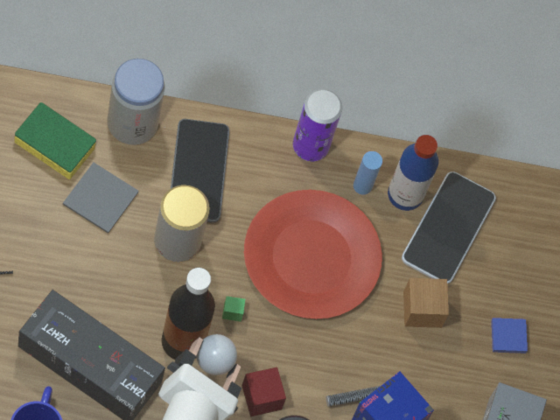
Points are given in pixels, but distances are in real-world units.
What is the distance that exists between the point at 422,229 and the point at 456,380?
8.79 inches

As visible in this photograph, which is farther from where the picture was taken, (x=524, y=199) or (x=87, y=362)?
(x=524, y=199)

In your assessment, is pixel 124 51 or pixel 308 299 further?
pixel 124 51

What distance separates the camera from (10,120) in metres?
3.43

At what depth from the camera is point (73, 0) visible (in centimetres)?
456.4

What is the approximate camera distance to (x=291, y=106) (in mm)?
4533

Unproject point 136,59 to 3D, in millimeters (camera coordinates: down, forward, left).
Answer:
(-205, 3334, 197)

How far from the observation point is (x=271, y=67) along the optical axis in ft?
14.96

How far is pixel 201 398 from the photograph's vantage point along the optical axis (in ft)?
10.14

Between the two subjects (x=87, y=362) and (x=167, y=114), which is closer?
(x=87, y=362)

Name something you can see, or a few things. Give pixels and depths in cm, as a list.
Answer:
- phone (202,160): 343.1 cm
- jar (136,101): 331.1 cm

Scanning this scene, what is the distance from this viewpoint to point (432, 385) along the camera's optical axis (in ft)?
10.99

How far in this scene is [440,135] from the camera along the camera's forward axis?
454.7cm

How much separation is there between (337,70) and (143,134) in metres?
1.22

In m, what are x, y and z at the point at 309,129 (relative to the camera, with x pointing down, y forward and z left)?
(-0.112, 3.369, -0.040)

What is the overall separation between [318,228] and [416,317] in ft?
0.63

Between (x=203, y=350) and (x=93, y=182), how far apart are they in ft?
1.17

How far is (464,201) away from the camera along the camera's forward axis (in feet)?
11.34
